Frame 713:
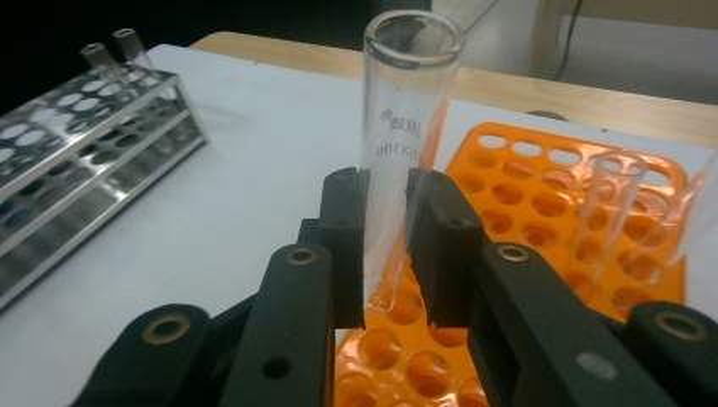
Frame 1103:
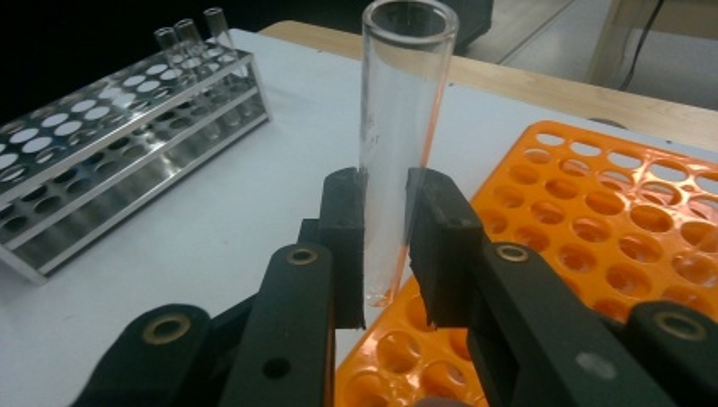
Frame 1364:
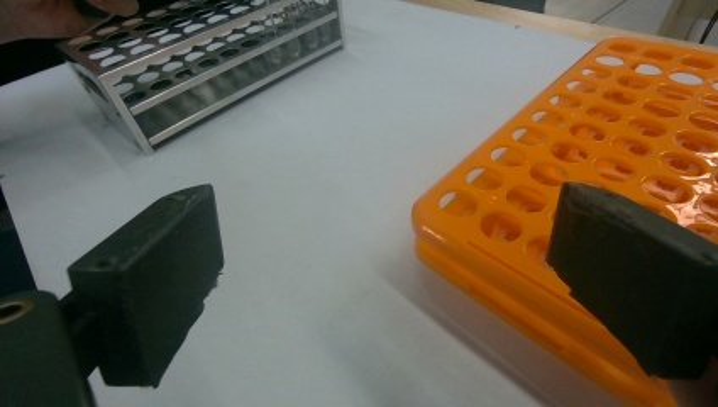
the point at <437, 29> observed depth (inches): 17.1
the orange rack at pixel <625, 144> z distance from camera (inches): 7.7
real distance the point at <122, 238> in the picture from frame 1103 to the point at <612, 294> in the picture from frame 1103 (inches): 13.0
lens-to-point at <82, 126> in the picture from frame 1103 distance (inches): 11.0
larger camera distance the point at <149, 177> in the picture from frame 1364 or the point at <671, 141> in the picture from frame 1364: point at <149, 177> in the picture from frame 1364
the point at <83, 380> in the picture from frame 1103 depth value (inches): 8.5
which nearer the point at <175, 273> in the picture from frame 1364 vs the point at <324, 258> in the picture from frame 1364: point at <175, 273> in the picture from frame 1364
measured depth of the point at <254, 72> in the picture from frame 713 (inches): 18.0
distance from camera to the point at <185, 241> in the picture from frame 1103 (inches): 11.2
